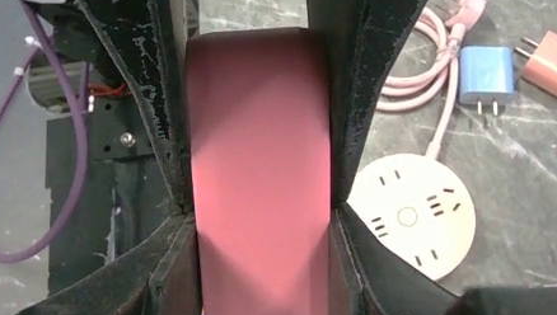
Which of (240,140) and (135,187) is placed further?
(135,187)

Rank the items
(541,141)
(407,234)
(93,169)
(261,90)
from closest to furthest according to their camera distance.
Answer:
1. (261,90)
2. (407,234)
3. (541,141)
4. (93,169)

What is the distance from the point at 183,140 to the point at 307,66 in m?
0.030

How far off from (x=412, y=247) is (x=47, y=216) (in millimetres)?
307

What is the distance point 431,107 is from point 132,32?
16.22 inches

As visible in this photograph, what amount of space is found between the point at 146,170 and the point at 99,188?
0.043 m

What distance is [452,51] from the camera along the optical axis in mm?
462

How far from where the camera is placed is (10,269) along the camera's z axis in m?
0.469

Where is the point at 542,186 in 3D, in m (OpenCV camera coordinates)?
(0.213, 0.023, 0.439)

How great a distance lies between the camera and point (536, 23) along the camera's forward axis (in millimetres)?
485

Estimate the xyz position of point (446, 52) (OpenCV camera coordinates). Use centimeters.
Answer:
(14.4, -8.9, 46.3)

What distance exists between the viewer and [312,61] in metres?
0.116

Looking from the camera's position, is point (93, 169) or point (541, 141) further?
point (93, 169)

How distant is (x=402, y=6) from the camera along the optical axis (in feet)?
0.312

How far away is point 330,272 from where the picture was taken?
0.406 ft

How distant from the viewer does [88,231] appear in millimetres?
470

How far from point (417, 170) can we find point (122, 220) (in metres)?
0.248

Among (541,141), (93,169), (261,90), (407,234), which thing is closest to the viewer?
(261,90)

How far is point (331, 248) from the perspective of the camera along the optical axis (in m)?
0.118

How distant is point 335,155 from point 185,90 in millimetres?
37

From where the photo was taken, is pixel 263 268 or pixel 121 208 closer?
pixel 263 268

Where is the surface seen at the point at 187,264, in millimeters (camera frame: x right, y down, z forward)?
(-18, 21, 111)

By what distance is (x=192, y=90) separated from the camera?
114 mm
